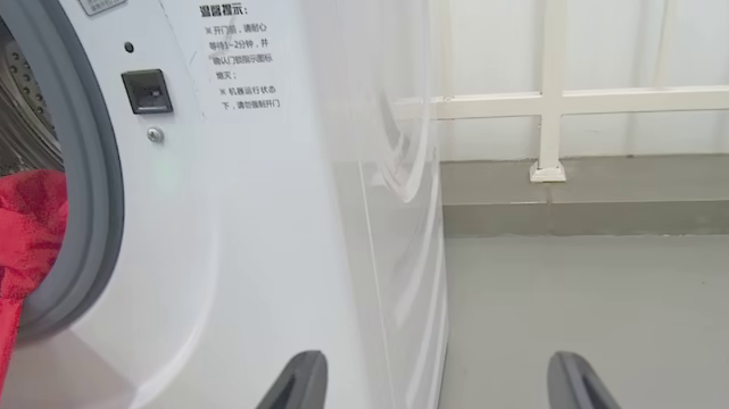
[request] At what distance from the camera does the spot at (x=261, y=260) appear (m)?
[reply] 0.321 m
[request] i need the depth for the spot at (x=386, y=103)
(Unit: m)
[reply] 0.414 m
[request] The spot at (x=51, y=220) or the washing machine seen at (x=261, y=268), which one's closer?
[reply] the washing machine seen at (x=261, y=268)
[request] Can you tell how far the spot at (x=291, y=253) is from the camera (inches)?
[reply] 12.4 in
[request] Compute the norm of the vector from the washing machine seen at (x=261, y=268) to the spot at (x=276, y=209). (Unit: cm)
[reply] 4.0 cm
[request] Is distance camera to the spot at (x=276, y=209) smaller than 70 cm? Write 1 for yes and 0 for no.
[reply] 1
